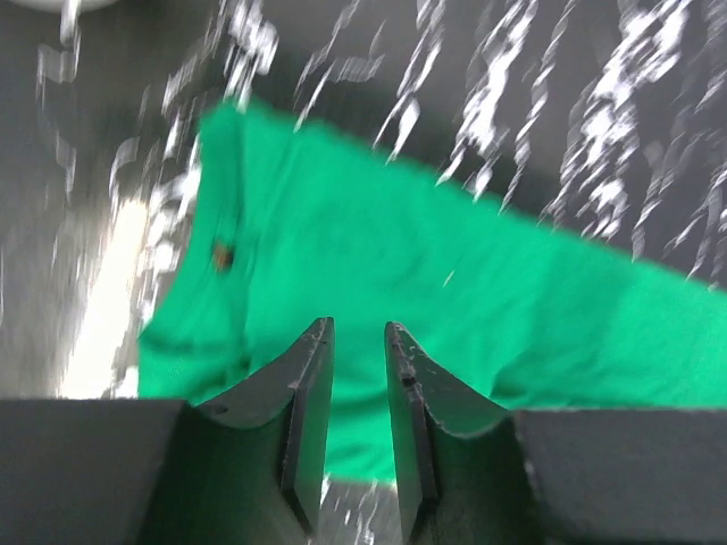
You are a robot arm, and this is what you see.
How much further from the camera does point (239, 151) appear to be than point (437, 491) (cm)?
20.6 cm
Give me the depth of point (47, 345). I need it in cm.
25.5 cm
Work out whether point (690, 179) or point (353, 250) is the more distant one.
Point (690, 179)
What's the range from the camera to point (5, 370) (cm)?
25.1 cm
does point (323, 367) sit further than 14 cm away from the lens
No
